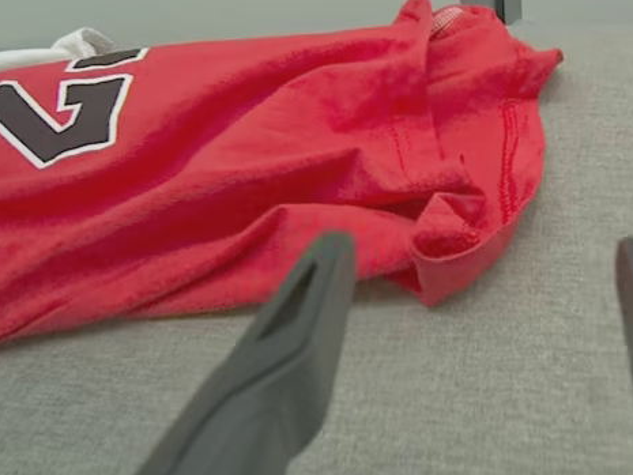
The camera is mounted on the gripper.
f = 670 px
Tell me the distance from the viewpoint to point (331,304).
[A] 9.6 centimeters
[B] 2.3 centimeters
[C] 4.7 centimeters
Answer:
A
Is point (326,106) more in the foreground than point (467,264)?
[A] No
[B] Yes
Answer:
A
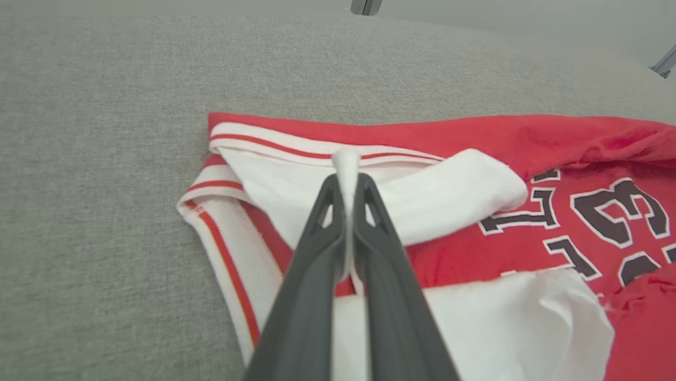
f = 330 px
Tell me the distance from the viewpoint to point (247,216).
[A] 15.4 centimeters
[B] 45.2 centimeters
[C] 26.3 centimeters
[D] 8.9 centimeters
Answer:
A
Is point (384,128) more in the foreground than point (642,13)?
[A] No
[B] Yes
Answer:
B
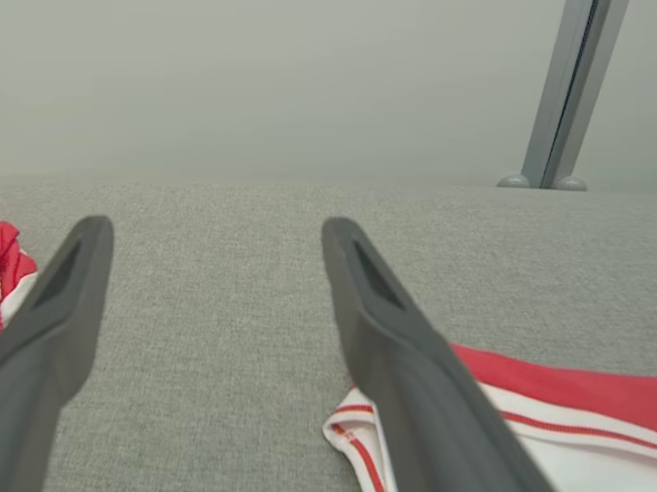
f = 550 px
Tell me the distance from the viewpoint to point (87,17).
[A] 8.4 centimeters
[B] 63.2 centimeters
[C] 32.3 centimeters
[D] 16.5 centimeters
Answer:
B
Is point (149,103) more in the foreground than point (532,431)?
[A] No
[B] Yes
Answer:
A
